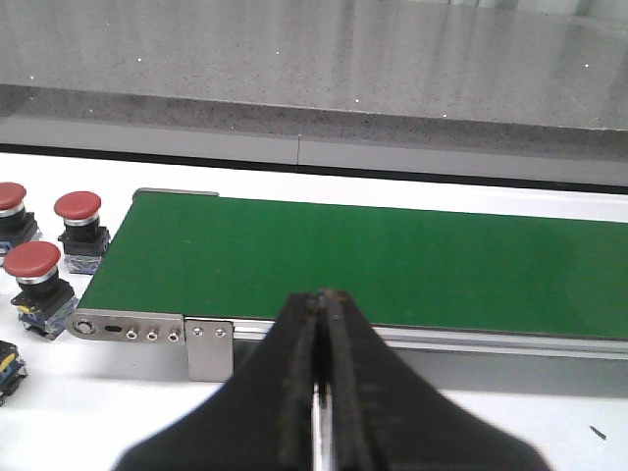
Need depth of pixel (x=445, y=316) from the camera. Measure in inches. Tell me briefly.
The z-distance from the camera to pixel (x=445, y=316) is 14.2 inches.
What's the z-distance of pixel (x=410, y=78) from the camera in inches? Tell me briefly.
The distance from the camera to pixel (x=410, y=78) is 26.8 inches.
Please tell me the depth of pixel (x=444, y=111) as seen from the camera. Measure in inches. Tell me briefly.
From the lens, pixel (x=444, y=111) is about 23.8 inches away.
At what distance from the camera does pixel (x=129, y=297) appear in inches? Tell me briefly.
The distance between the lens and pixel (x=129, y=297) is 13.7 inches.
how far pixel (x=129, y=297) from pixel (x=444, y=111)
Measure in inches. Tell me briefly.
distance from pixel (x=129, y=297) to pixel (x=444, y=111) is roughly 17.0 inches
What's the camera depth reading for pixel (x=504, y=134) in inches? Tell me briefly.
Pixel (x=504, y=134) sits 23.8 inches from the camera.
